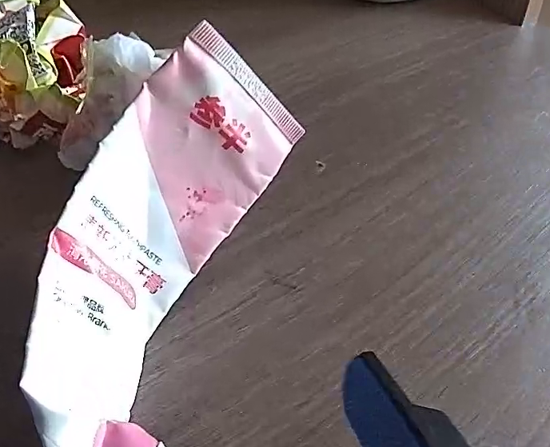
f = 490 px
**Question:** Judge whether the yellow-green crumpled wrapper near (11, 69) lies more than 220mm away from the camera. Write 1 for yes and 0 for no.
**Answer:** 0

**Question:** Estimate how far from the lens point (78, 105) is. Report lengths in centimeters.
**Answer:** Around 17.4cm.

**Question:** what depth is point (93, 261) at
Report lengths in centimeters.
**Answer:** Around 11.7cm.

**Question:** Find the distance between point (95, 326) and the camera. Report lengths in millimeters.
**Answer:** Around 112mm.

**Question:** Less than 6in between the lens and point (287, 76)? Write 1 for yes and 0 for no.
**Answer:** 0

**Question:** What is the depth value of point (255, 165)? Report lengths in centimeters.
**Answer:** Around 15.1cm.

